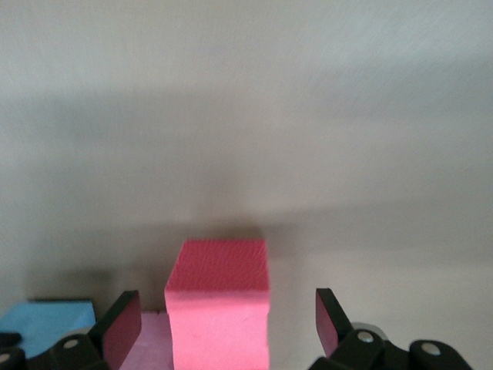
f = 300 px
fingertip distance (the pink block @ (218,289)):
0.008 m
